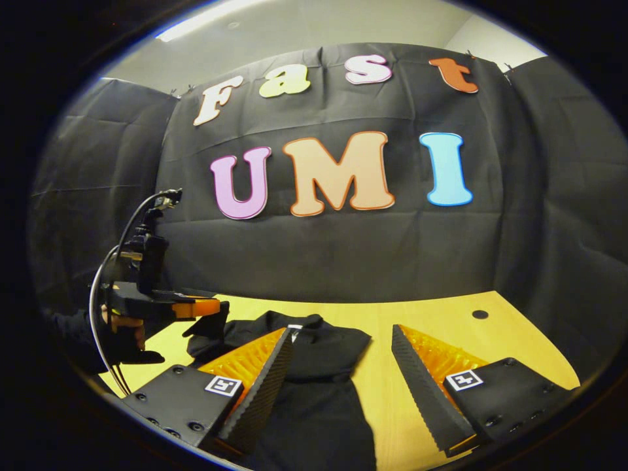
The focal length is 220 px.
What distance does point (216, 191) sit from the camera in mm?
842

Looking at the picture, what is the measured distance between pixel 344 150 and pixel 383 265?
47.0 cm

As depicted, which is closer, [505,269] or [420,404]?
[420,404]

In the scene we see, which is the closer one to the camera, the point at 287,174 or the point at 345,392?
the point at 345,392

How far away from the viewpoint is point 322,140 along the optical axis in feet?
2.307

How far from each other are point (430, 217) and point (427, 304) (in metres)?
0.321

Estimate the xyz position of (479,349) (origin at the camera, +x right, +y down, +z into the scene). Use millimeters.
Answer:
(367, 283, 309)

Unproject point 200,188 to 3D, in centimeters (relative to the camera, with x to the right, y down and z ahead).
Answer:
(-52.0, -25.6, 86.9)

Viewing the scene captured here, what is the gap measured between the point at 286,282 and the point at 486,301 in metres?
0.727

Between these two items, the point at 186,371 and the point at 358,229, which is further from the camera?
the point at 358,229

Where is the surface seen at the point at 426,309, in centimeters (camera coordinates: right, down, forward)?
(33.7, 24.7, 55.3)

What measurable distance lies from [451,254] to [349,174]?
1.510 ft

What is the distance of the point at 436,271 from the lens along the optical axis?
0.641 meters

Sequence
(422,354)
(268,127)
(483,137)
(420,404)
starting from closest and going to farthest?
1. (420,404)
2. (422,354)
3. (483,137)
4. (268,127)

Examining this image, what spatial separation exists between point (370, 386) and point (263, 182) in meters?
0.782

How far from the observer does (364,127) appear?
2.155 feet

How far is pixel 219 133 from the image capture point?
0.812 m

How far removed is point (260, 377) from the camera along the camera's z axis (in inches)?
3.05

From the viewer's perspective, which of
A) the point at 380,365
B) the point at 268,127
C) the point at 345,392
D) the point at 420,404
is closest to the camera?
the point at 420,404

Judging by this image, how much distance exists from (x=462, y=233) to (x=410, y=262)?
0.719 feet

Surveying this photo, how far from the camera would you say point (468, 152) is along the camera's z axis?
56.0cm

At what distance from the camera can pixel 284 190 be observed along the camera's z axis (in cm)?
76.0

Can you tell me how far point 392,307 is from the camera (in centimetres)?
60.2
